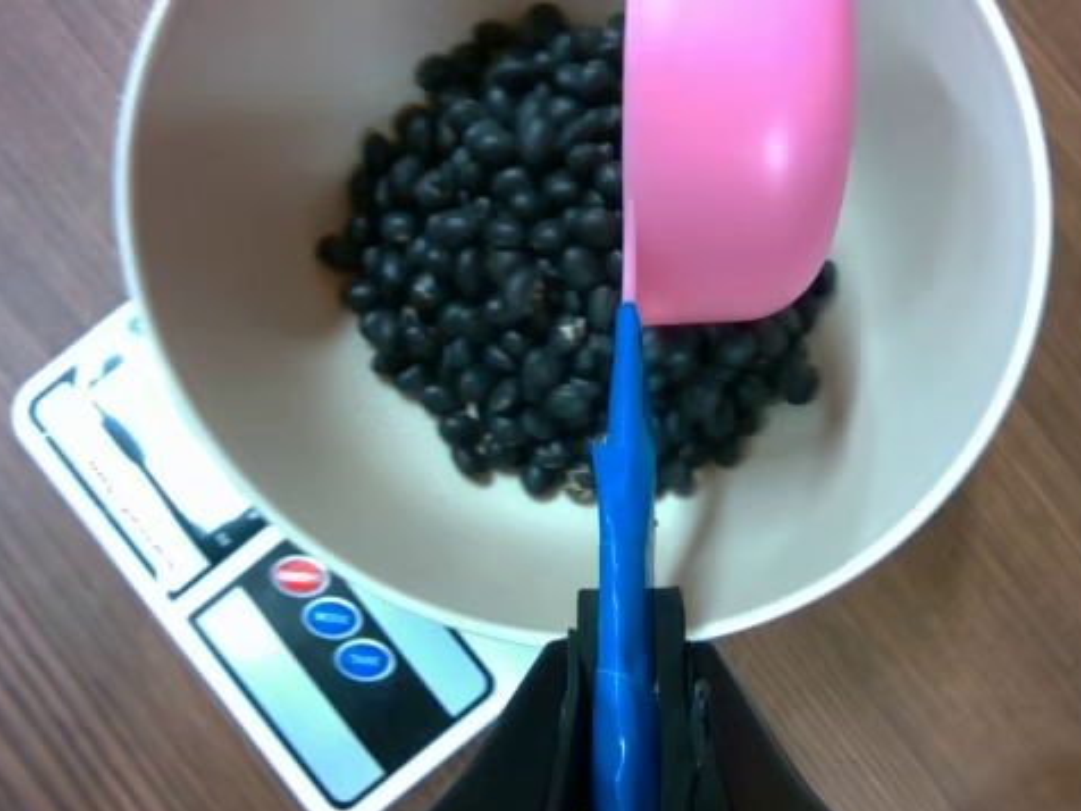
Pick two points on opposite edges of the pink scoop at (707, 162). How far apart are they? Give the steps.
Actual size ≈ 3.6 cm
Opposite edges: (623, 162), (848, 162)
Size in pixels = 848 − 623 = 225 px
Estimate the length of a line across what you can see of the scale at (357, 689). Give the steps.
Actual size ≈ 15.5 cm
Opposite edges: (21, 389), (450, 754)
Size in pixels = √((450 − 21)² + (754 − 389)²) = 563 px
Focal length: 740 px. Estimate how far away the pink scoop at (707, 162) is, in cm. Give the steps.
Depth = focal length × actual size / size in pixels = 740 × 3.6 / 225 = 11.8 cm
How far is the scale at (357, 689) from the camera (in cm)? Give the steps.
Depth = focal length × actual size / size in pixels = 740 × 15.5 / 563 = 20.4 cm
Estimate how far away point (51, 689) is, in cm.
20.7
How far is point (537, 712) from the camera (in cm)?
7.2
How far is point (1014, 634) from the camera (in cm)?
23.4
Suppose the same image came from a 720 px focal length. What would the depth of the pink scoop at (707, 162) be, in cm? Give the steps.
Depth = focal length × actual size / size in pixels = 720 × 3.6 / 225 = 11.5 cm
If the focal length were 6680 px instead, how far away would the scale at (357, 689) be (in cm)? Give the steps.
Depth = focal length × actual size / size in pixels = 6680 × 15.5 / 563 = 183.9 cm
